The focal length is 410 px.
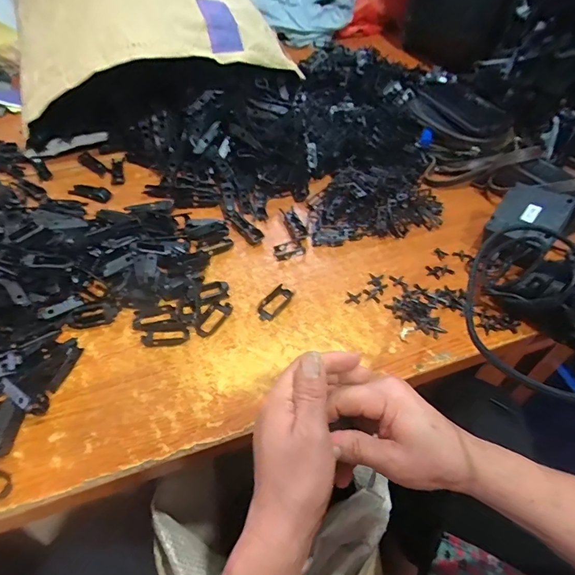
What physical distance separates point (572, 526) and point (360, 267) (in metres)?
0.32

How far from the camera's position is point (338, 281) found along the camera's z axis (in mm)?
491

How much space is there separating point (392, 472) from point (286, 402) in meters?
0.09

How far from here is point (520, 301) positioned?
44.2 cm

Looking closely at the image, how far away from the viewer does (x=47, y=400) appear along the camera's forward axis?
0.37 metres

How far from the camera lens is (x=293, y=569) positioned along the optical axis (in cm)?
24.5

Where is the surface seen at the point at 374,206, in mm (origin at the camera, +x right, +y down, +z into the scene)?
(120, -112, 571)

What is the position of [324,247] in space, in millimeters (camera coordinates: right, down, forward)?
(48, -51, 532)

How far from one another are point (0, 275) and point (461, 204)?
58.9 cm

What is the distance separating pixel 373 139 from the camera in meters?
0.64

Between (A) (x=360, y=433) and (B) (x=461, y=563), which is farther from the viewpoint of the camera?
(B) (x=461, y=563)

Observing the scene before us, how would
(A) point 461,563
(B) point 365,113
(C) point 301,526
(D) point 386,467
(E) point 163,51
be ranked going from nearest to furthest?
(C) point 301,526 → (D) point 386,467 → (A) point 461,563 → (E) point 163,51 → (B) point 365,113

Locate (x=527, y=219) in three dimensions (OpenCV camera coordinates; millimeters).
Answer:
(291, -81, 505)

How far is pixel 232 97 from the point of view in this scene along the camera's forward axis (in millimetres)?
649

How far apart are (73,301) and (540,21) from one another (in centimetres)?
92.7

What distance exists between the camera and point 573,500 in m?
0.29

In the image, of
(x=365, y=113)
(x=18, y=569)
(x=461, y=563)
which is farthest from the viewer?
(x=365, y=113)

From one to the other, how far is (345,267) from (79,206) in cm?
38.2

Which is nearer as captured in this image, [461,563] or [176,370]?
[176,370]

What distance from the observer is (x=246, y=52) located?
2.144 feet

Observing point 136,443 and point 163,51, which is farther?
point 163,51

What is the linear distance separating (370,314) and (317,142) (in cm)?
30.8

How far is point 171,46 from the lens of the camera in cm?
58.8
